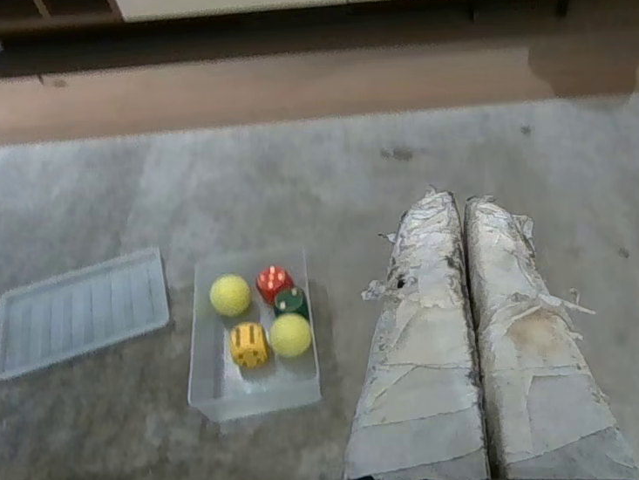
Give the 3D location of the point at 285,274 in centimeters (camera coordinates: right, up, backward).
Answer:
(-5.3, -5.8, -94.6)

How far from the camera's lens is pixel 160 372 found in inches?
36.08

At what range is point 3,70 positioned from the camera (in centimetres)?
170.0

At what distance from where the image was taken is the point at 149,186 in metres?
1.241

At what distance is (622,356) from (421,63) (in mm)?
927

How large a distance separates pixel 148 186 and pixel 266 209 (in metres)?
0.275

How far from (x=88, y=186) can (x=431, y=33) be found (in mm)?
948

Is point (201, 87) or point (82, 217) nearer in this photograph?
point (82, 217)

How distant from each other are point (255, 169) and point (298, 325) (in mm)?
470

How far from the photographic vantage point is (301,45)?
61.90 inches

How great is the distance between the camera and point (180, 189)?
47.88 inches

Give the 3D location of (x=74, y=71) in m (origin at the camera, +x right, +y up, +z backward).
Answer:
(-0.648, 0.452, -1.639)

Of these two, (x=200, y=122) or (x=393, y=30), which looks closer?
(x=200, y=122)

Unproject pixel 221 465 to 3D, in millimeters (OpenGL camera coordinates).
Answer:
(-131, -309, -795)

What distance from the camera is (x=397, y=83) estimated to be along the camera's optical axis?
1.389 metres

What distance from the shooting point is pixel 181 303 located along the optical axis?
1.005 meters

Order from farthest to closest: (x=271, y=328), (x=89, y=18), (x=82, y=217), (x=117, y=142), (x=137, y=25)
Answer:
1. (x=137, y=25)
2. (x=89, y=18)
3. (x=117, y=142)
4. (x=82, y=217)
5. (x=271, y=328)

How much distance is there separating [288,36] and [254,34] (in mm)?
102

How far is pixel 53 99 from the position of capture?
5.088 ft

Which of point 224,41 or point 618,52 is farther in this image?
point 224,41

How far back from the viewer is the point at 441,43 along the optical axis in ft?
4.903

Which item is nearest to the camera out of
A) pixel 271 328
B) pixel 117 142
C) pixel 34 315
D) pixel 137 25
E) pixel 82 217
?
pixel 271 328

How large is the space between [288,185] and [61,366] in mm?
508
